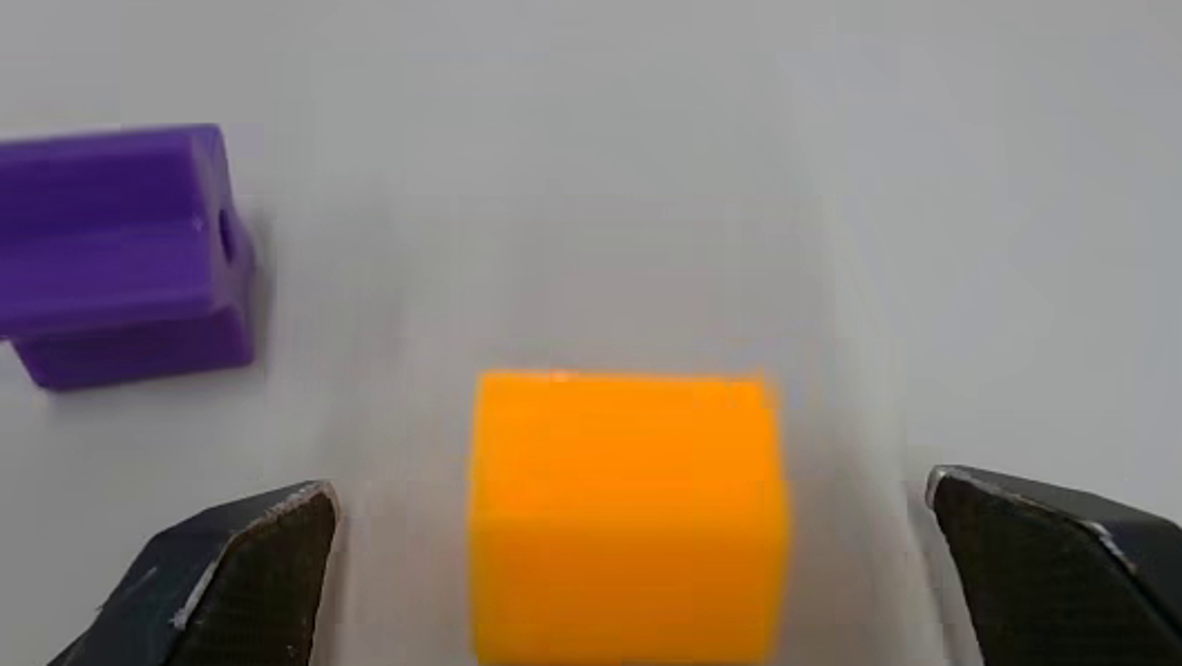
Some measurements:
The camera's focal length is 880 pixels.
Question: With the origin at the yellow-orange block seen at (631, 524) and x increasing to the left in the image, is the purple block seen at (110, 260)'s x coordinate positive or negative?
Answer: Positive.

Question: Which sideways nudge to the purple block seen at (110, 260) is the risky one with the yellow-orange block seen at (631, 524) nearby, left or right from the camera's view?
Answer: Right.

